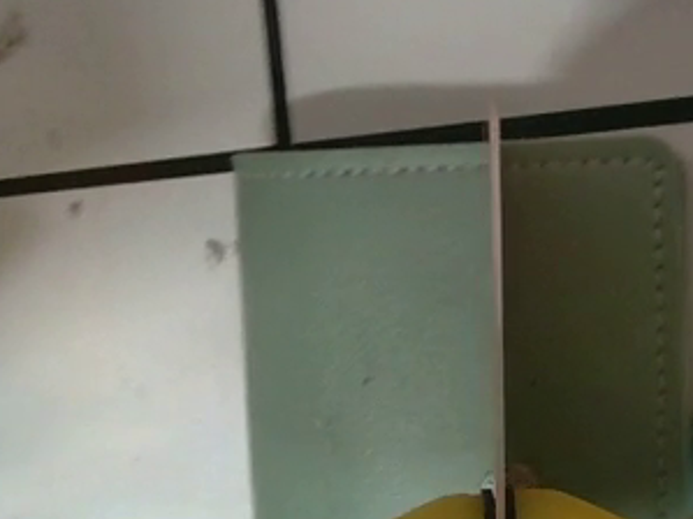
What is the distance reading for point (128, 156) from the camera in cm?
18.6

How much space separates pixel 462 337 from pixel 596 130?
0.126 ft

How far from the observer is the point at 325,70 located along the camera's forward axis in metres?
0.162

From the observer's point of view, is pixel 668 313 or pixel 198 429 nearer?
pixel 668 313

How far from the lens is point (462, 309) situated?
5.36 inches

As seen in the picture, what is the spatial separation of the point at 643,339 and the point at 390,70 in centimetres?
6.2

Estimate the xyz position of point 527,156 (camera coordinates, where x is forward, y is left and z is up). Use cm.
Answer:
(14.0, -2.8, 1.6)

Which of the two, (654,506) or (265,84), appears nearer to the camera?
(654,506)

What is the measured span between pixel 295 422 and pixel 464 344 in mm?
34

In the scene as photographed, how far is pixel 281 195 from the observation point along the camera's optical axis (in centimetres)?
15.1

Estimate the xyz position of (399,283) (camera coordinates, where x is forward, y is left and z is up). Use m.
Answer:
(0.141, -0.008, -0.004)

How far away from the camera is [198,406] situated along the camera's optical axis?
0.185m

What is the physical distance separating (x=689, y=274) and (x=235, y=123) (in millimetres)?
86

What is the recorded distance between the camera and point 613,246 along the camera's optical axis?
0.133 metres

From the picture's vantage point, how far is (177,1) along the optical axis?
0.176 meters

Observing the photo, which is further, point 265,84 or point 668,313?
point 265,84

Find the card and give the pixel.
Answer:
[494,318]

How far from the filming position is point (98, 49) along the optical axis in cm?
18.7

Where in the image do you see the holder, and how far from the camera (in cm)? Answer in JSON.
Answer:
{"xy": [369, 341], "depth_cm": 14.5}
